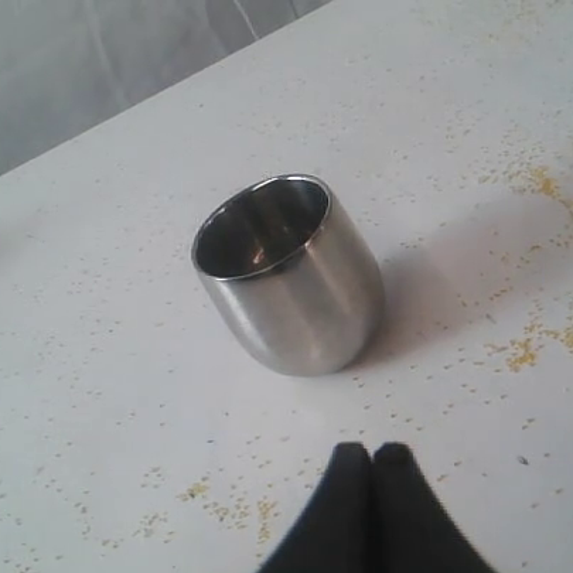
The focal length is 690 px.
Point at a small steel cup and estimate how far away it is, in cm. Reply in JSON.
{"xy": [286, 268], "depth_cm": 27.8}
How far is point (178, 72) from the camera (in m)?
0.742
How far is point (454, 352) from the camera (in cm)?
31.1
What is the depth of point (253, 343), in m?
0.306
